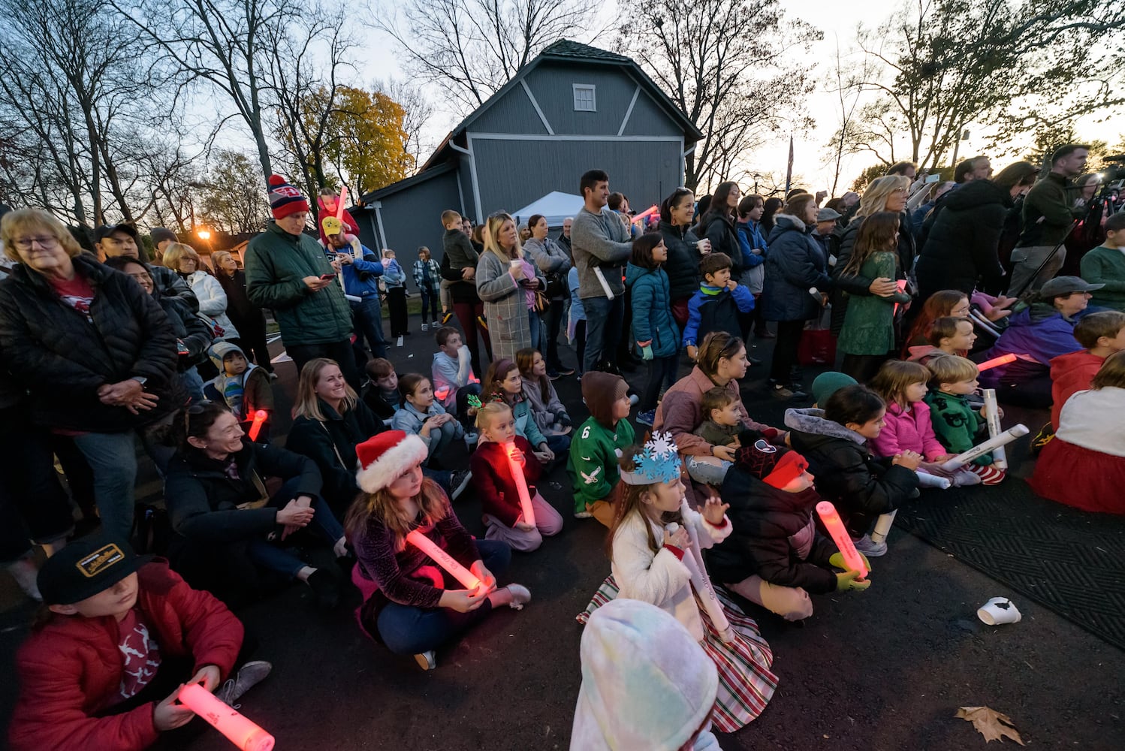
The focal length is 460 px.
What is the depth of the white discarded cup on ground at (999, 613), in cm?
219.1
